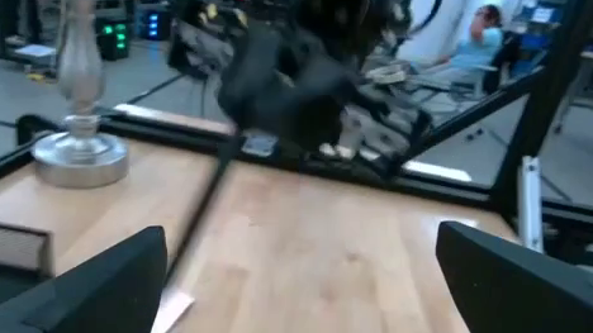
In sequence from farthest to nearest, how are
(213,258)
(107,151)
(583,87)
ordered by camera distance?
1. (583,87)
2. (107,151)
3. (213,258)

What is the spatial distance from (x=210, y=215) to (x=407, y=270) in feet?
0.821

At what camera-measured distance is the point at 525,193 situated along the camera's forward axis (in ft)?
2.112

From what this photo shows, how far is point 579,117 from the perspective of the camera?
18.061 feet

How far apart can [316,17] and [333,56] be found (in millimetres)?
29

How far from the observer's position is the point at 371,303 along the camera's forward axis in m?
0.431

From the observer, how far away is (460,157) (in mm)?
3289

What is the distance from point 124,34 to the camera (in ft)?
15.790

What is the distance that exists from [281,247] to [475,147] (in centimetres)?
348.1

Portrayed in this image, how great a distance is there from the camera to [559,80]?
2.008 ft

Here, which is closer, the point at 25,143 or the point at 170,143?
the point at 25,143

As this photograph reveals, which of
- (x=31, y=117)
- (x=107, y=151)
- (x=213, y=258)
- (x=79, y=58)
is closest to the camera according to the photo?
(x=213, y=258)

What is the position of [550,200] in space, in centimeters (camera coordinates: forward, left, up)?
(74.1, -43.5, -5.9)

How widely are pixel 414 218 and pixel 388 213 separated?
39 mm

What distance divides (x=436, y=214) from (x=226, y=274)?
37.2 cm

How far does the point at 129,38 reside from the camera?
5.272 metres

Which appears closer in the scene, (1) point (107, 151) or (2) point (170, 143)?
(1) point (107, 151)

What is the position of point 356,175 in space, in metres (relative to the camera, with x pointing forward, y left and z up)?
(0.696, -0.098, -0.015)

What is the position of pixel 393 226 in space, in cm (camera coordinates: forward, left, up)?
(59.4, -13.5, -8.4)

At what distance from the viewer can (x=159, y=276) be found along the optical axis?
0.318ft

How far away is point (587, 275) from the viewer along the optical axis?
0.077m

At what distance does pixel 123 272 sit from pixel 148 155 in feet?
2.012

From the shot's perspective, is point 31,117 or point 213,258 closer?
point 213,258
